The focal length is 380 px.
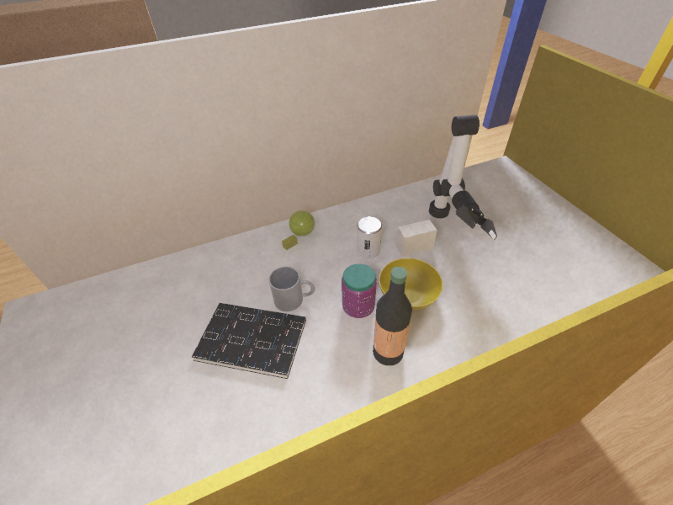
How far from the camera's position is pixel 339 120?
139.3 cm

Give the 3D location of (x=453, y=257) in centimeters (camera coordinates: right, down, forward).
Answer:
(35.5, 1.7, 116.0)

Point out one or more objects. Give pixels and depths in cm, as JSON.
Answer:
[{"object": "jar", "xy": [358, 290], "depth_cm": 93.2}, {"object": "box", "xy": [415, 237], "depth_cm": 112.7}, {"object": "mug", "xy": [291, 295], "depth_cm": 99.4}, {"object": "bowl", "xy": [417, 281], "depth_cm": 109.0}]

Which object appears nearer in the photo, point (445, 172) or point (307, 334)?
point (307, 334)

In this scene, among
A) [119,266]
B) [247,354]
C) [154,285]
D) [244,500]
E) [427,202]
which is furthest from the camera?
[119,266]

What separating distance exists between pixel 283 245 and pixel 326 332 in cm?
34.3

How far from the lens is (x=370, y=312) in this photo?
101.4cm

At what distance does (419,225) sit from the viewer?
1.148 m

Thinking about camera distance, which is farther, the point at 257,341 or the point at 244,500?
the point at 257,341

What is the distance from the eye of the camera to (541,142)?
1.361 metres

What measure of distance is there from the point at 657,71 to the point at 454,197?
4.200 ft

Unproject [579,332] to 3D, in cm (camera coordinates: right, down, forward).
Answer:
(42.0, 13.8, 66.0)

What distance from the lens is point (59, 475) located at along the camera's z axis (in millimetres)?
775

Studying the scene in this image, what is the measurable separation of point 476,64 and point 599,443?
5.260 ft

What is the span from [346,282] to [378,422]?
428mm

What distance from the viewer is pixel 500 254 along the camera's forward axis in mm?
1164

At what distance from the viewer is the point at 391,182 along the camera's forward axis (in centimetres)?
170.7

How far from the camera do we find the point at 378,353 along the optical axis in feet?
2.957
